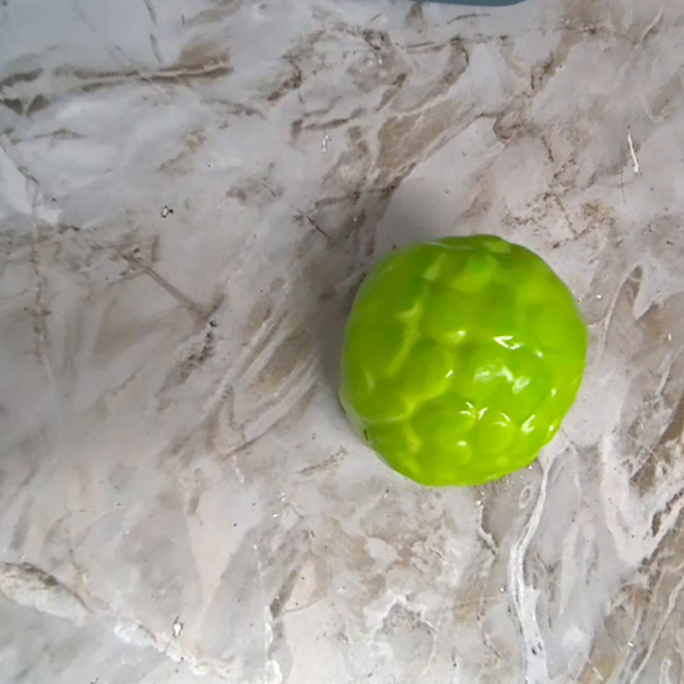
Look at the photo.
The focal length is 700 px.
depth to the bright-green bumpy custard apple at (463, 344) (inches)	7.6
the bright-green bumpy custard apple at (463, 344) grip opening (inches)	2.8
